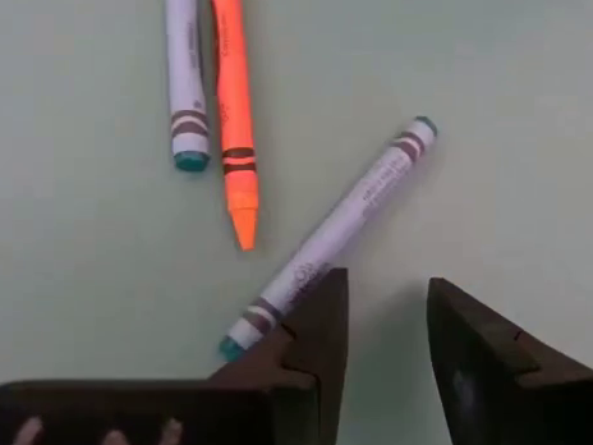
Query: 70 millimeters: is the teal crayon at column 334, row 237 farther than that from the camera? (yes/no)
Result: Yes.
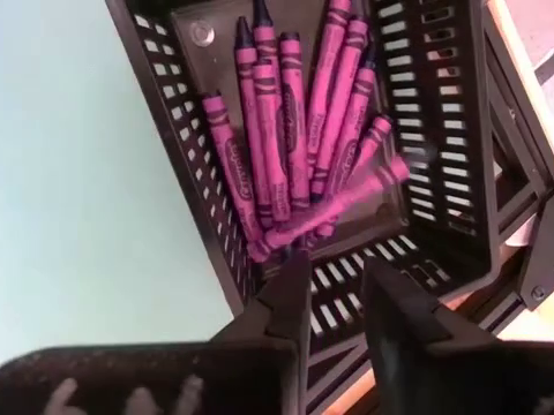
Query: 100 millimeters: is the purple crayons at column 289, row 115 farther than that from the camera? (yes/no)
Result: Yes.
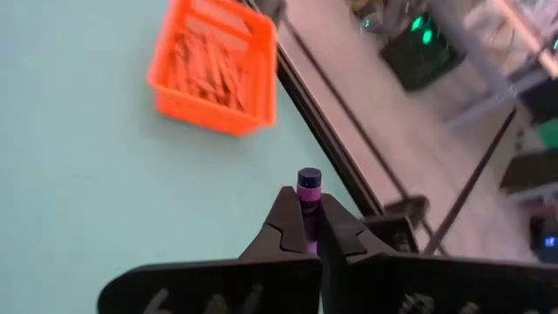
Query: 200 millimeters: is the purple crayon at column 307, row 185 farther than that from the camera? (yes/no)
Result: No.
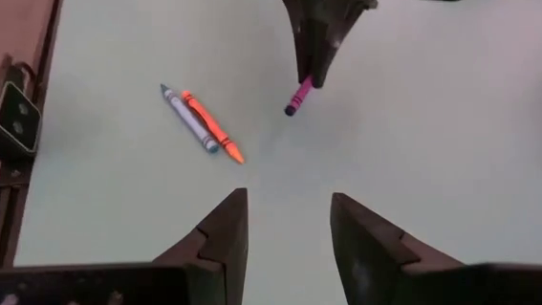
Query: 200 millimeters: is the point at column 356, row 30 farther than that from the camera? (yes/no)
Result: Yes.
